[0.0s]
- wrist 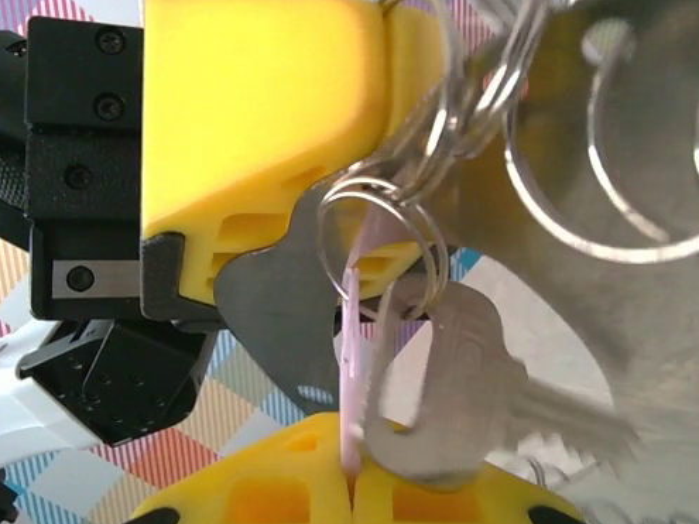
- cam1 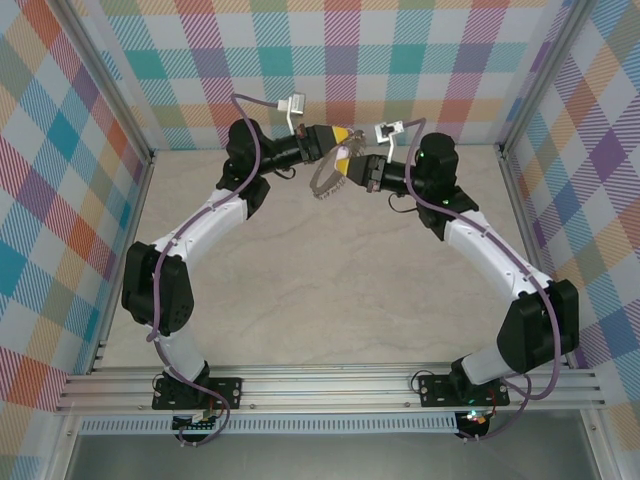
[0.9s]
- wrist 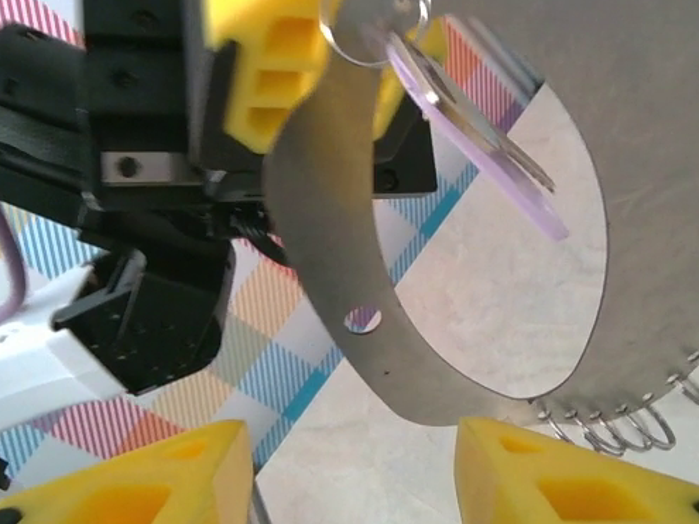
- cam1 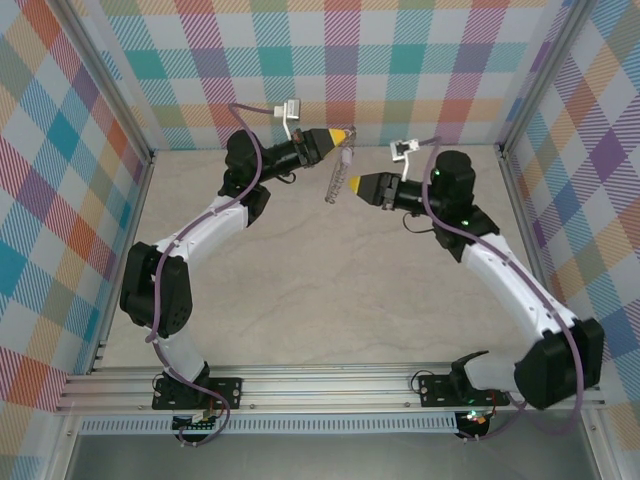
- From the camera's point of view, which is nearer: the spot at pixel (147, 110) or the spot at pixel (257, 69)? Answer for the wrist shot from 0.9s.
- the spot at pixel (257, 69)
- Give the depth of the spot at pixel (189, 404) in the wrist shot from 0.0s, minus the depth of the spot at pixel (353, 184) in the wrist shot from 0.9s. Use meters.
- 0.110 m
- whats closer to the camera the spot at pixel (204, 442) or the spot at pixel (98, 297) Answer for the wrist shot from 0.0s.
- the spot at pixel (98, 297)
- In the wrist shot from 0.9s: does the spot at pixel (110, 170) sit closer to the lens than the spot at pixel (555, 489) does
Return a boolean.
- false
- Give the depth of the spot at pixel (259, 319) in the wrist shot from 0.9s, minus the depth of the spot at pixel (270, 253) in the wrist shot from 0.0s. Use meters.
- 0.713 m
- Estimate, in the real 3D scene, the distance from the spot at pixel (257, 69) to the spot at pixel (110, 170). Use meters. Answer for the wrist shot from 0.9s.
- approximately 0.066 m
